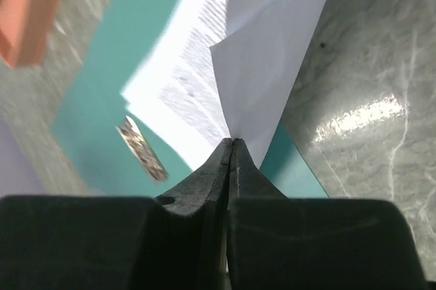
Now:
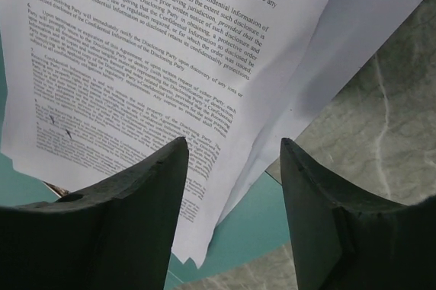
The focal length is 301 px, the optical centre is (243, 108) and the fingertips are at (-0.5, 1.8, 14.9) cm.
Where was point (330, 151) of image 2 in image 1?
[356, 152]
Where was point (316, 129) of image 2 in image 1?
[350, 133]
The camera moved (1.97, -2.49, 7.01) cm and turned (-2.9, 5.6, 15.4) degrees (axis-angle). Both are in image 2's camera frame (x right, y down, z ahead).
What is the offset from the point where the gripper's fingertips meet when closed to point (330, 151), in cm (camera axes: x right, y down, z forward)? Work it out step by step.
In image 1: (356, 152)
Lens distortion: small
With the camera's turn undone = (356, 152) rotated by (2.9, -5.6, -15.4) degrees = (329, 109)
Parallax in y = 109 - 151 = -42 px
Pixels from centre = 109 - 108 = 1 px
Depth = (focal length * move down - pixels from centre * move ahead) / parallax = (301 * (-2.49) - 1 * 7.01) / (-42) = (-749.49 - 7.01) / (-42) = -756.5 / (-42) = 18.0 cm
Right of the camera = (x - centre x) * depth / focal length = (330 - 243) * 18.0 / 301 = 5.2 cm
Down from the camera = (y - centre y) * depth / focal length = (151 - 108) * 18.0 / 301 = 2.6 cm
From the fingertips = (right, down, depth) - fingertips = (5.2, 2.6, 18.0) - (-0.5, 1.8, 14.9) = (5.7, 0.8, 3.1) cm
Would the fingertips close on that exact spot? no
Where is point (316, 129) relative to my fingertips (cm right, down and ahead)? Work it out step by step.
In image 1: (350, 133)
Lens distortion: small
With the camera's turn undone = (350, 133) rotated by (2.9, -5.6, -15.4) degrees = (319, 93)
Parallax in y = 93 - 129 = -36 px
Pixels from centre = 93 - 108 = -15 px
Depth = (focal length * move down - pixels from centre * move ahead) / parallax = (301 * (-2.49) - (-15) * 7.01) / (-36) = (-749.49 - (-105.15)) / (-36) = -644.34 / (-36) = 17.9 cm
Right of the camera = (x - centre x) * depth / focal length = (316 - 243) * 17.9 / 301 = 4.3 cm
Down from the camera = (y - centre y) * depth / focal length = (129 - 108) * 17.9 / 301 = 1.2 cm
From the fingertips = (right, down, depth) - fingertips = (4.3, 1.2, 17.9) - (-0.5, 1.8, 14.9) = (4.8, -0.6, 3.0) cm
Would the fingertips close on that exact spot? no
